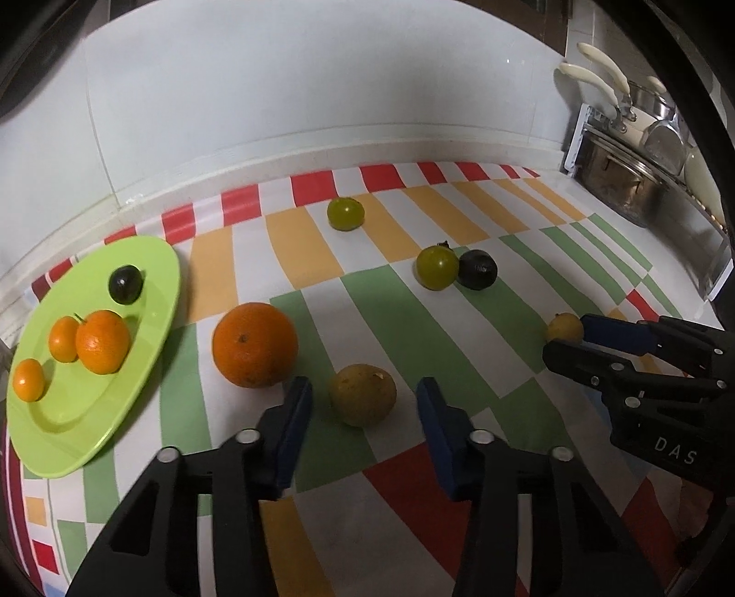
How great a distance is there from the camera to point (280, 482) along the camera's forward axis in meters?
0.066

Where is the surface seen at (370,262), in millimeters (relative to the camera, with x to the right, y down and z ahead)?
(4, -34, 194)

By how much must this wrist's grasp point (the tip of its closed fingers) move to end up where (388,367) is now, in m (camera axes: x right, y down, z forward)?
(0.013, -0.007, 0.010)

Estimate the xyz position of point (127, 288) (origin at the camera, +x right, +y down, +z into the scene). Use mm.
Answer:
(-168, -17, 148)

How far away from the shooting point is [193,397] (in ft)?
0.404

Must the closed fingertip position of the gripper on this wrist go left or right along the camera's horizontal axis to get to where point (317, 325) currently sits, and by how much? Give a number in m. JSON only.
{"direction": "left", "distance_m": 0.026}

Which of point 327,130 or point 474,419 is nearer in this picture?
point 474,419

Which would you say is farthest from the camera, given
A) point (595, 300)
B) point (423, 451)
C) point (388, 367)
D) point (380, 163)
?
point (380, 163)

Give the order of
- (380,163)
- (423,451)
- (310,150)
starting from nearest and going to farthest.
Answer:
(423,451) → (310,150) → (380,163)

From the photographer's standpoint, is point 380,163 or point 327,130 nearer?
point 327,130

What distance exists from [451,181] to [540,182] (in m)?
0.171

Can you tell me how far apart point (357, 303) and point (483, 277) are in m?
0.082

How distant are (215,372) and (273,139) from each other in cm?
22.4

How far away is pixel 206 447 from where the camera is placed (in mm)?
107

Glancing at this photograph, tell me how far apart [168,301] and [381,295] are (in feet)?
0.436

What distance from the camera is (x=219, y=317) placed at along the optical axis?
0.159m

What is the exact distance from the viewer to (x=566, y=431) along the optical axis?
0.367 feet

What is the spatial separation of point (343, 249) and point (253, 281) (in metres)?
0.069

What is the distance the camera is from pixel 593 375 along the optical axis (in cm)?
9.8

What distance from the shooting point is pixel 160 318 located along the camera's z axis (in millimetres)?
135

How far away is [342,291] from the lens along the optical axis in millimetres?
174

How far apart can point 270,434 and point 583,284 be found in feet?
0.835

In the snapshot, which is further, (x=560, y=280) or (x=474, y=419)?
(x=560, y=280)

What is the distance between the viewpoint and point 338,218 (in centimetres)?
20.9

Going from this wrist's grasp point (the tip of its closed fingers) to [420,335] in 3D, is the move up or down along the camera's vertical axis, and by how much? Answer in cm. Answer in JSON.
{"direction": "up", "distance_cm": 2.2}

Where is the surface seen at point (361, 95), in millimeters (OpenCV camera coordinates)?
(-2, -225, 230)

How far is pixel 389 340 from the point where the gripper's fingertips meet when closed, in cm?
3.2
